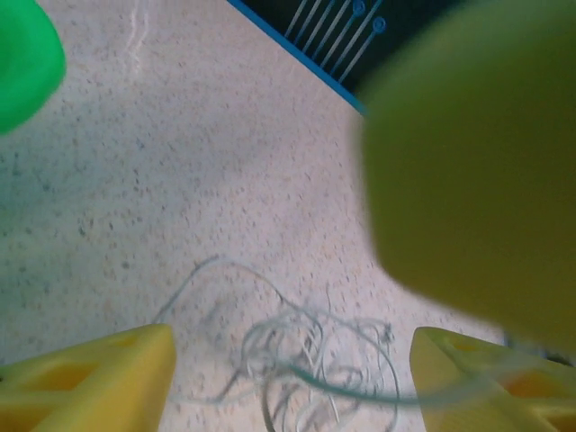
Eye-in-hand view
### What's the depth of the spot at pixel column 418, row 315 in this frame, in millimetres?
It's about 299 millimetres away.

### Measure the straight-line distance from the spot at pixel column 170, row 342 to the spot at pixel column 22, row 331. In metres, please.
Close to 0.116 metres.

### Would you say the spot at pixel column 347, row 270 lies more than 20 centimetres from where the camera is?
yes

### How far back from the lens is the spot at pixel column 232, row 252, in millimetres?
It's roughly 245 millimetres from the lens.

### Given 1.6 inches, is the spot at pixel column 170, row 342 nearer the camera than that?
no

